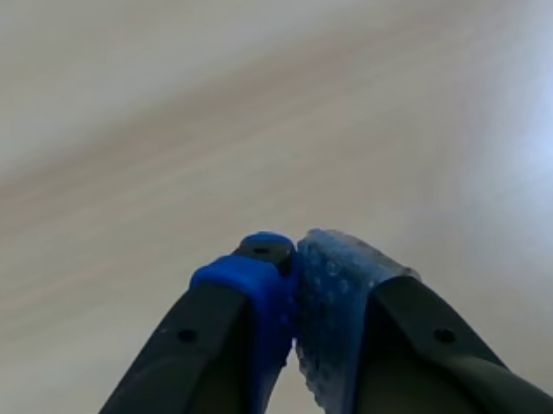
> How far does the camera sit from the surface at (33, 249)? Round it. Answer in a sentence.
Along the camera's viewing axis, the surface at (33, 249) is 24 cm out.
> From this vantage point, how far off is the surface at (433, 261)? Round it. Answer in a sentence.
From the viewpoint of this photo, the surface at (433, 261) is 20 cm away.
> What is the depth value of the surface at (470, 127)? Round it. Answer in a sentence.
The surface at (470, 127) is at a depth of 22 cm.
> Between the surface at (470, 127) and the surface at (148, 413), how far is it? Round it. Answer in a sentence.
The segment joining the surface at (148, 413) and the surface at (470, 127) has a length of 17 cm.
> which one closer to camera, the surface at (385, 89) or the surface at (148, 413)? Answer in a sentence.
Of the two, the surface at (385, 89) and the surface at (148, 413), the one nearest the camera is the surface at (148, 413).
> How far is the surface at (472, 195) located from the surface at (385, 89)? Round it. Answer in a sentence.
The estimated distance from the surface at (385, 89) to the surface at (472, 195) is 5 cm.
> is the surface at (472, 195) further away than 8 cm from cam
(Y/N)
Y
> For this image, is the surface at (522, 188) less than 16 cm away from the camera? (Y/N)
N
